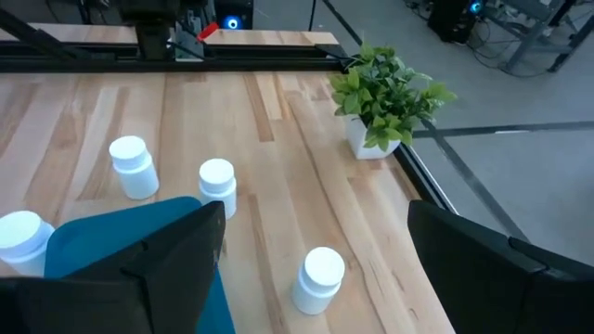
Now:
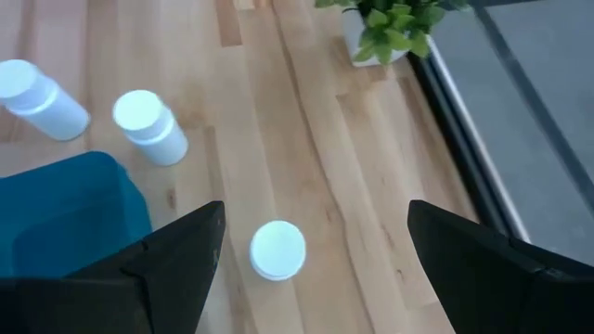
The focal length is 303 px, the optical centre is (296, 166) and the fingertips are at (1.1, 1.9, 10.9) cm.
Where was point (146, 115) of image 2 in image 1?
[223, 174]
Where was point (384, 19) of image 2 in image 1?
[383, 122]
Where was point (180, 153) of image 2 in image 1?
[232, 211]
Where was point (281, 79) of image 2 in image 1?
[305, 165]
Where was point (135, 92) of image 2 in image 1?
[214, 160]
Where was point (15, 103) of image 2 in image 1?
[122, 164]
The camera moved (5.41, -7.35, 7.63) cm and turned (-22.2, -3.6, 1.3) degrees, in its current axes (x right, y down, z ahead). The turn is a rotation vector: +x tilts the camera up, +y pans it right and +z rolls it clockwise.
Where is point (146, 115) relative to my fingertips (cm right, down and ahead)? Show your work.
In image 1: (223, 174)
Lens distortion: small
With the camera's turn undone = (223, 174) rotated by (22.2, 3.6, -1.3) degrees = (238, 54)
Parallax in x = 238 − 146 = 92 px
Pixels from centre = 238 − 296 = -58 px
Depth = (focal length × move right − pixels from centre × move ahead) ÷ parallax = (303 × 5.41 − (-58) × 7.63) ÷ 92 = (1639.23 − (-442.54)) ÷ 92 = 2081.77 ÷ 92 = 22.6 cm
Right of the camera = (x − centre x) × depth ÷ focal length = (146 − 296) × 22.6 ÷ 303 = -11.2 cm
Down from the camera = (y − centre y) × depth ÷ focal length = (115 − 166) × 22.6 ÷ 303 = -3.8 cm
From the fingertips = (right, down, depth) − fingertips = (-11.2, -3.8, 22.6) − (1.1, 1.9, 10.9) = (-12.3, -5.7, 11.7) cm
Between the fingers? no
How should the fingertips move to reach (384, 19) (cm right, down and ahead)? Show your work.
In image 1: (383, 122)
Lens distortion: small
With the camera's turn undone = (383, 122) rotated by (22.2, 3.6, -1.3) degrees = (417, -18)
Parallax in y = -18 − 19 = -37 px
Pixels from centre = -18 − 166 = -184 px
Depth = (focal length × move down − pixels from centre × move ahead) ÷ parallax = (303 × (-7.35) − (-184) × 7.63) ÷ (-37) = (-2227.05 − (-1403.92)) ÷ (-37) = -823.13 ÷ (-37) = 22.2 cm
Right of the camera = (x − centre x) × depth ÷ focal length = (384 − 296) × 22.2 ÷ 303 = 6.4 cm
Down from the camera = (y − centre y) × depth ÷ focal length = (19 − 166) × 22.2 ÷ 303 = -10.8 cm
From the fingertips = (right, down, depth) − fingertips = (6.4, -10.8, 22.2) − (1.1, 1.9, 10.9) = (5.3, -12.7, 11.3) cm
Between the fingers? no
